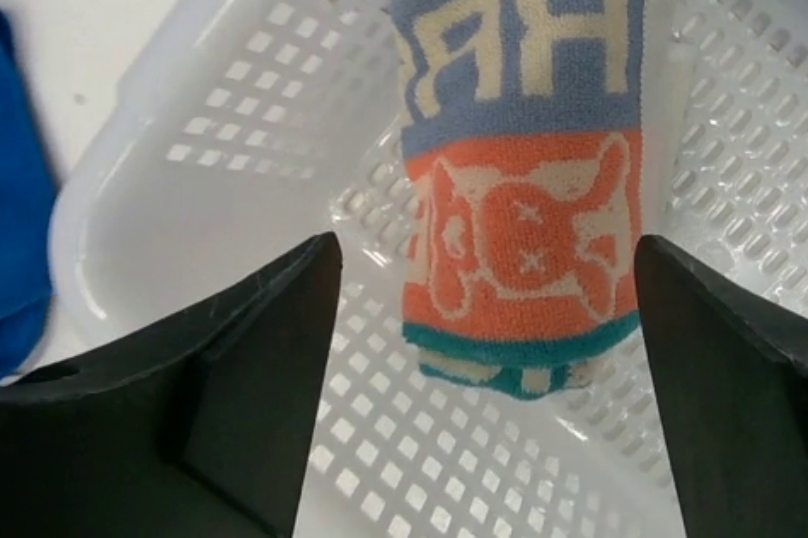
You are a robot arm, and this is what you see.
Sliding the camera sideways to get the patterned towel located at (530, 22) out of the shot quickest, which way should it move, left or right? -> left
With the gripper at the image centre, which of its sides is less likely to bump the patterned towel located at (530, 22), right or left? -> left
